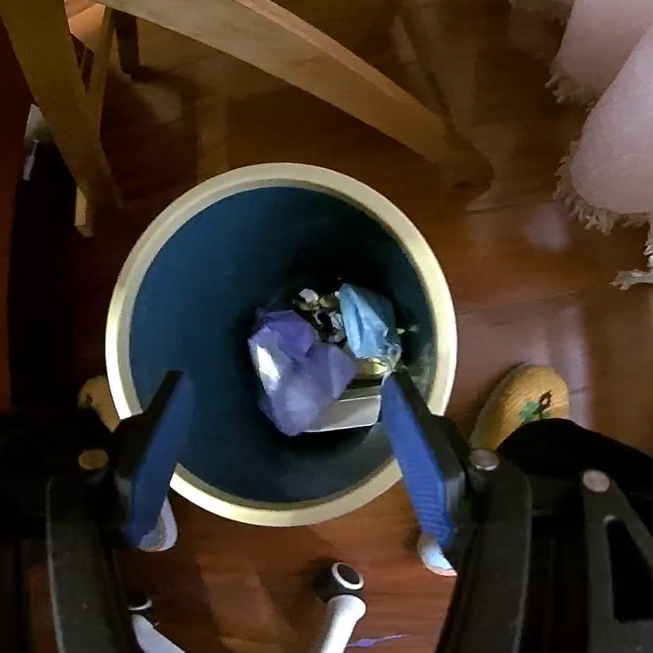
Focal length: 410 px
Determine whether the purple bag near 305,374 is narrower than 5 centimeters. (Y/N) N
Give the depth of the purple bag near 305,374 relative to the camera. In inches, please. 14.3 inches
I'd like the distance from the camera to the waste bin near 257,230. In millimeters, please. 337 millimeters
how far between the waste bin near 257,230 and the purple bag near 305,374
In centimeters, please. 13.5 centimeters
